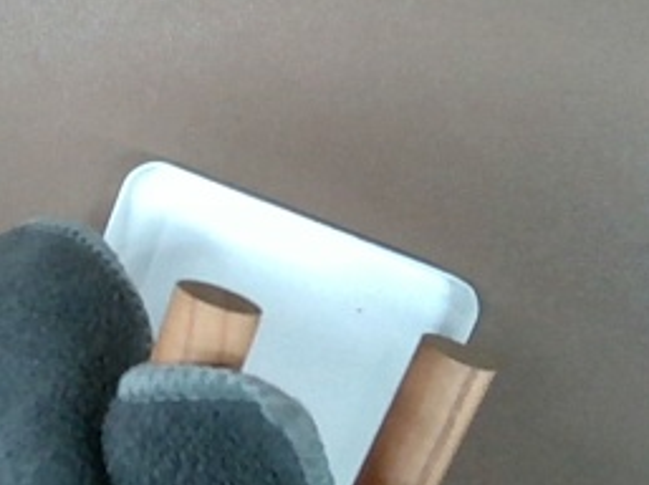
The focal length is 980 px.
Between the cloth at column 84, row 478 and the tray at column 324, row 299, the nearer to the camera turns out to be the cloth.
Of the two, the point at column 566, row 167 and the point at column 205, row 405, the one nearest the camera is the point at column 205, row 405.
The distance between the lens and the point at column 508, row 344 is 29 cm.
